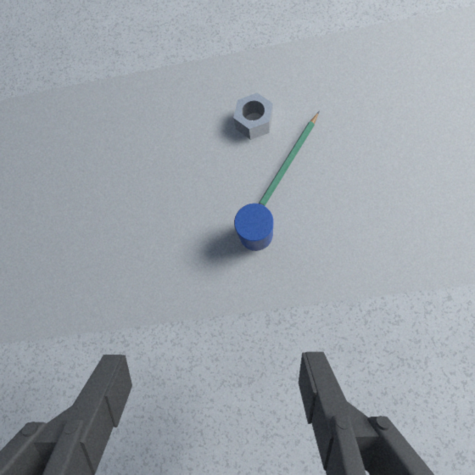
fingers-to-cylinder at <254, 226> vertical offset, tool frame (mm; count down as positive) ... -27
the nut at <252, 108> separation from fingertips (mm) ... 272
hand lateral shift for the cylinder at <254, 226> (mm; positive means right) ... 28
the pencil at <288, 161> from gripper fingertips (mm) ... 221
